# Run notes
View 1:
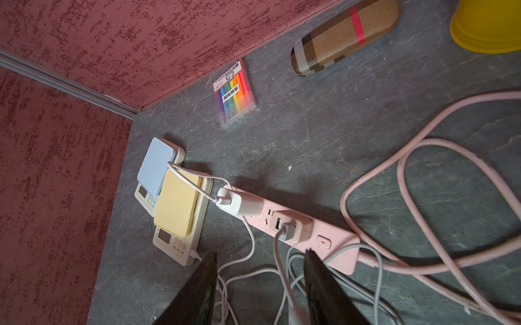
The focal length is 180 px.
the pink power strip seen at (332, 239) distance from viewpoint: 0.23m.
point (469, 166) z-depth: 0.20m.
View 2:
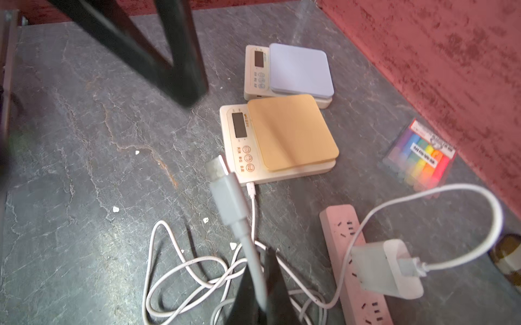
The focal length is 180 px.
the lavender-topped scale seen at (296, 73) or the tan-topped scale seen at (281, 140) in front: The tan-topped scale.
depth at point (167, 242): 0.23m.
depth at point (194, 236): 0.24m.
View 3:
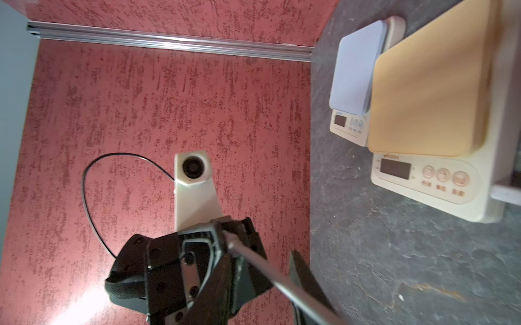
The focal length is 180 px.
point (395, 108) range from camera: 0.22m.
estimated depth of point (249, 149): 0.63m.
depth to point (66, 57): 0.61m.
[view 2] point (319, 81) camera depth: 0.35m.
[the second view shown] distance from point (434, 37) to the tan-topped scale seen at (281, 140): 0.40m.
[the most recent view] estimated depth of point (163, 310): 0.14m.
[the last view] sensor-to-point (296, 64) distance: 0.68m.
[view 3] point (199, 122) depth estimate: 0.63m.
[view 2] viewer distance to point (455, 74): 0.36m.
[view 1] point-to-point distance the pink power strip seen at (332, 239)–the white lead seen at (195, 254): 0.26m.
